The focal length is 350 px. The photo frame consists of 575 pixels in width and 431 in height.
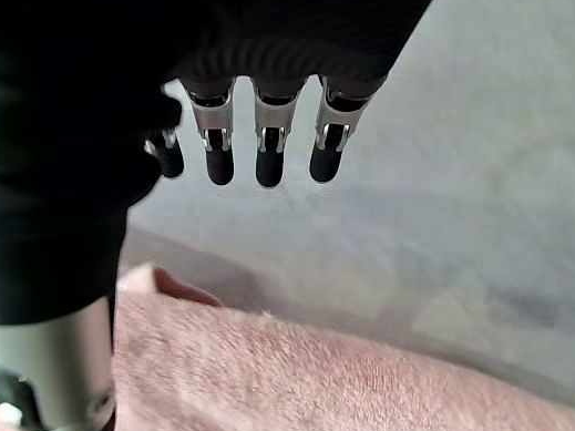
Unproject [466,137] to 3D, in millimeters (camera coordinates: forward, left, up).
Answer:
(320, -150, 64)

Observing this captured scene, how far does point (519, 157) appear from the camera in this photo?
12.99 inches

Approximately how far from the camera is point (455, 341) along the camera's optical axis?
34.2cm

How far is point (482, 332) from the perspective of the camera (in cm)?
34.6

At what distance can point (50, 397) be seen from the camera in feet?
0.199

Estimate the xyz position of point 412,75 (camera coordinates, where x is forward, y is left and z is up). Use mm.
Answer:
(305, -99, 110)

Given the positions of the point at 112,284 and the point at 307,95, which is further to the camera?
the point at 307,95

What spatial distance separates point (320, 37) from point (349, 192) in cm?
23.4

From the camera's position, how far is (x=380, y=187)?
0.312m

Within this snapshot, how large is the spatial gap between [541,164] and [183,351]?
33.8cm

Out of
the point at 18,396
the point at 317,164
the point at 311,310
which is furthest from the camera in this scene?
the point at 311,310

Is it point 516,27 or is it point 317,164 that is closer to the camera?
point 317,164

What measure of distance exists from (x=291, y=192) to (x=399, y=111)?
4.28 inches

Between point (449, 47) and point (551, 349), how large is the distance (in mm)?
301

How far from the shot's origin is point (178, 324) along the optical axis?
21.4 cm

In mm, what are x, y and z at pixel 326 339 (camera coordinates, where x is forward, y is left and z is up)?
(225, -25, -81)

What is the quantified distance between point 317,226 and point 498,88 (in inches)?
7.30

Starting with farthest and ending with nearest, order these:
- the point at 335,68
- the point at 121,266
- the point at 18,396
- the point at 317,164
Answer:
the point at 121,266 > the point at 317,164 > the point at 335,68 > the point at 18,396

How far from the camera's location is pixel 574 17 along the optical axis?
32.4cm

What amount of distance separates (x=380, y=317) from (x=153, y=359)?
0.207 m

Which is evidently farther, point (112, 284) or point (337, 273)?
point (337, 273)

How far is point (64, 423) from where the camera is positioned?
65mm

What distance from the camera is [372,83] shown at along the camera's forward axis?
10.9cm
